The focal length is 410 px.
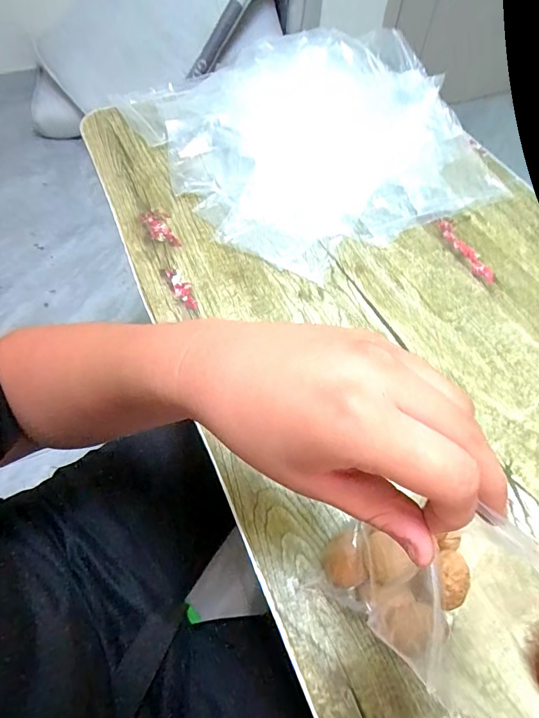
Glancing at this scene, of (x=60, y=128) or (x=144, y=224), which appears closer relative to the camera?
(x=144, y=224)

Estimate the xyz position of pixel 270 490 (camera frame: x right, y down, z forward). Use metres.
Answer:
(0.001, 0.114, 0.352)

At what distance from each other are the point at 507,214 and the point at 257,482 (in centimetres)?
48.3

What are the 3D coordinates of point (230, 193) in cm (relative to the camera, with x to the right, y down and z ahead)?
(-5.3, -22.1, 54.3)

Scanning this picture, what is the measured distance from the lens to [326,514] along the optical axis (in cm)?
34.1

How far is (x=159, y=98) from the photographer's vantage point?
0.635 meters

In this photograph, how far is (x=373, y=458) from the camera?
0.137 meters

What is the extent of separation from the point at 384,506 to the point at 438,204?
0.485 meters

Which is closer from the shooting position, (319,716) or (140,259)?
(319,716)

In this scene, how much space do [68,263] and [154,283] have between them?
115.6 cm

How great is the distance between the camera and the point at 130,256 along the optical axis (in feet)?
1.584

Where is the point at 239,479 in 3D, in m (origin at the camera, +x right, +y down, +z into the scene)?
(-0.026, 0.106, 0.354)

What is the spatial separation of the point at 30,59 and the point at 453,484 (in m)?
2.616

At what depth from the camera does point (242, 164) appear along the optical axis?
0.568 m

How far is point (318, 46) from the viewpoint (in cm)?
62.7

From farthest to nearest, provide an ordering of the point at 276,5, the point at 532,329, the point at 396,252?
the point at 276,5, the point at 396,252, the point at 532,329

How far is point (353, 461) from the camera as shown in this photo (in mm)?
141

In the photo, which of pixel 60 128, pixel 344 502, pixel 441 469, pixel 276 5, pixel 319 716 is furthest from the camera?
pixel 60 128

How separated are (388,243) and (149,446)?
38.8 centimetres

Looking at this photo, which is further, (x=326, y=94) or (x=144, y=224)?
(x=326, y=94)

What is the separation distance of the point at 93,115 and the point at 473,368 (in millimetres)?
654

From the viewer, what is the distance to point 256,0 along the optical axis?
56.31 inches

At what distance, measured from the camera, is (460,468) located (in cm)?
13.6
